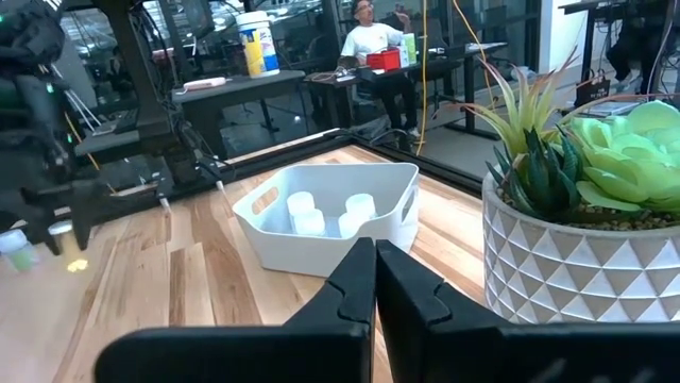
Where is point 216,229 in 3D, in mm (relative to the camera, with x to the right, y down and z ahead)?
(-206, 58, 546)

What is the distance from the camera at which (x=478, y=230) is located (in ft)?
1.410

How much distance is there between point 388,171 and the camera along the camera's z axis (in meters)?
0.435

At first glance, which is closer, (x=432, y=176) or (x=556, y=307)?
(x=556, y=307)

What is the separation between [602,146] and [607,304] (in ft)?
0.274

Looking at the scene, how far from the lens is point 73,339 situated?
36.5 centimetres

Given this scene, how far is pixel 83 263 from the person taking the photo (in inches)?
20.38

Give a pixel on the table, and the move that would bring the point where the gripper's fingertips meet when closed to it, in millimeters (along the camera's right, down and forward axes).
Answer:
(239, 83), offset (-430, -454, 1249)

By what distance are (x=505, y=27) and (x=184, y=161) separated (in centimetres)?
402.3

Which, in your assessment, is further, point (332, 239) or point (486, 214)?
point (332, 239)

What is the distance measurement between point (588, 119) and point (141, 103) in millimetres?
662

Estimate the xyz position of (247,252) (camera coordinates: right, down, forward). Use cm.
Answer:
(-13.3, 8.1, 46.6)

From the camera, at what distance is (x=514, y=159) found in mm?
210

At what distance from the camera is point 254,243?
0.409m

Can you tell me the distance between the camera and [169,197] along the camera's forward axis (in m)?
0.692

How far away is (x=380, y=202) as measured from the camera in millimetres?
457

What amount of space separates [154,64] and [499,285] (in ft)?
2.199

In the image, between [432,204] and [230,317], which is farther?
[432,204]
